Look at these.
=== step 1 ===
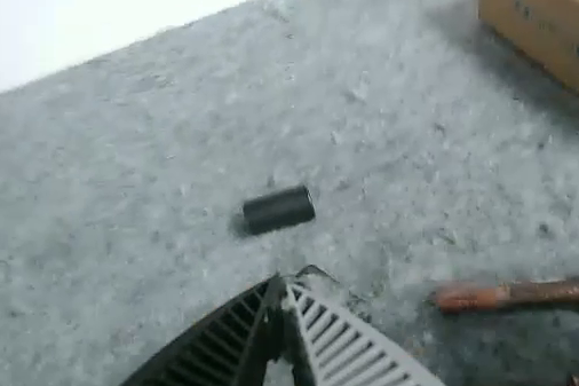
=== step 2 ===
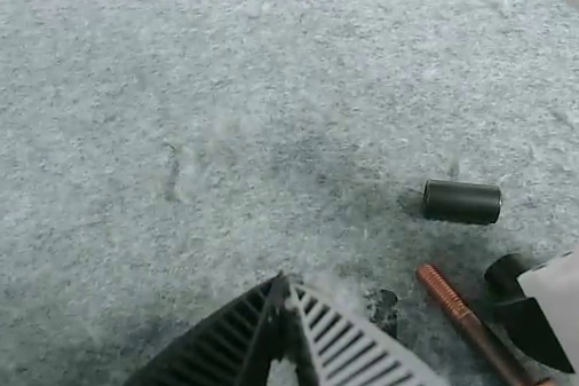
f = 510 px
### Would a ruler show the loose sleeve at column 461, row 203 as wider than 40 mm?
no

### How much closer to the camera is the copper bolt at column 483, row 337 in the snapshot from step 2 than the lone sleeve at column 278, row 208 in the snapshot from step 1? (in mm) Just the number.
56

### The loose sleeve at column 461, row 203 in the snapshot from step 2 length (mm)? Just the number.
35

